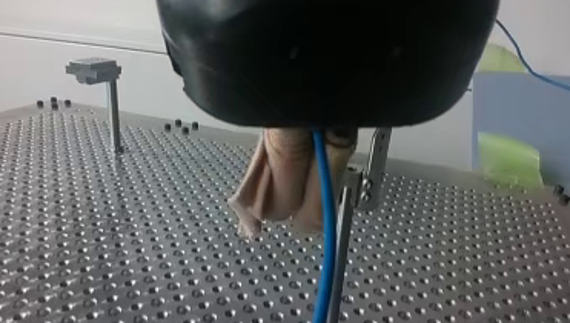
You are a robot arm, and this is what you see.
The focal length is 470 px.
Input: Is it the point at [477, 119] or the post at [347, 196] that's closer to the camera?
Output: the post at [347, 196]
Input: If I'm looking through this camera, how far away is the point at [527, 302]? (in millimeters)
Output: 357 mm
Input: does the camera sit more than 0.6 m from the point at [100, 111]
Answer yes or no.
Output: yes
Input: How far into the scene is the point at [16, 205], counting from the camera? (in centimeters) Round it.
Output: 44 cm
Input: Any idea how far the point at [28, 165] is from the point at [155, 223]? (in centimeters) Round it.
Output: 21 cm
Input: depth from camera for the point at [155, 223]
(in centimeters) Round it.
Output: 42 cm
